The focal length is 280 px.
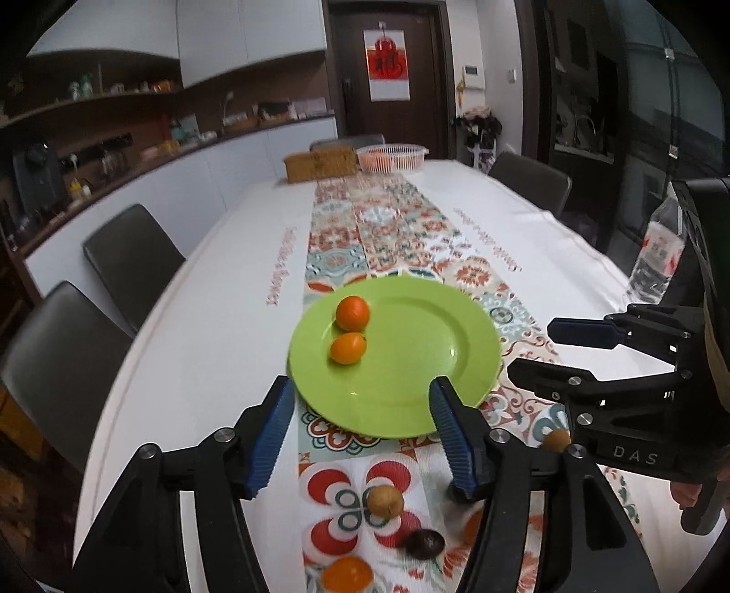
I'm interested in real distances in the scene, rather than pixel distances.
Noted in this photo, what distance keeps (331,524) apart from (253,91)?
2.355m

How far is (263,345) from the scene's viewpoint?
325mm

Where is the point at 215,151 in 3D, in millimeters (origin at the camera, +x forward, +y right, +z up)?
(1521, -1011, 1097)

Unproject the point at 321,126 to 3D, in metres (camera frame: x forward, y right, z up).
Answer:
(1.566, -0.266, 1.222)

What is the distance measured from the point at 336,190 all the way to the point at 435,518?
2.676 feet

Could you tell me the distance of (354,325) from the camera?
306mm

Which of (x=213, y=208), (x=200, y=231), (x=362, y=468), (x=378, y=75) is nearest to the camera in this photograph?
(x=362, y=468)

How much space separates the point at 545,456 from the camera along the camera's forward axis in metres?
0.061

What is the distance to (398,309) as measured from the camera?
0.340 metres

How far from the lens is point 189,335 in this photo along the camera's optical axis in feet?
1.146

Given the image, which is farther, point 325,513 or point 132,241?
point 132,241

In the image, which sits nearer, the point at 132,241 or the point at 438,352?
the point at 438,352

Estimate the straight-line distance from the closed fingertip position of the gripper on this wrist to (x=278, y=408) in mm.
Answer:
47

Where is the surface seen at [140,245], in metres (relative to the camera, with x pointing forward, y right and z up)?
(0.768, -0.807, 0.236)

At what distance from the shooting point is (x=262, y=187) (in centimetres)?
97.0

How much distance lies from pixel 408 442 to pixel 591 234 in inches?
92.85

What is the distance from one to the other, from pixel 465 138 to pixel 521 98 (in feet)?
2.112

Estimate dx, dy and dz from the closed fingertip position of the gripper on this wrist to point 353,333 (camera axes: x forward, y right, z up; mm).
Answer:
(151, -8, 11)

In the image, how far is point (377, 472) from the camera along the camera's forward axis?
201mm

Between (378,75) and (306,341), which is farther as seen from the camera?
(378,75)

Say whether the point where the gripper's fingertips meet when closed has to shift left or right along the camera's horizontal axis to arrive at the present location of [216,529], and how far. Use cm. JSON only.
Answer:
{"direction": "left", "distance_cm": 3.0}

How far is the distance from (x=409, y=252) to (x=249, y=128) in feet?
5.938

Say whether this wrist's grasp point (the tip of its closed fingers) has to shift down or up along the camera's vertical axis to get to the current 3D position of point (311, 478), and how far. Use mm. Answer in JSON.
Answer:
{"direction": "down", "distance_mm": 105}

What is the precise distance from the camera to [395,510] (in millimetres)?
160

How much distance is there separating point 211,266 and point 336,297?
12.60 inches

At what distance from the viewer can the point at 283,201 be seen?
768mm

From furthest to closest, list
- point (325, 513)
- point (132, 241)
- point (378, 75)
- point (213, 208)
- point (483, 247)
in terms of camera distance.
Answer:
point (378, 75) → point (213, 208) → point (132, 241) → point (483, 247) → point (325, 513)
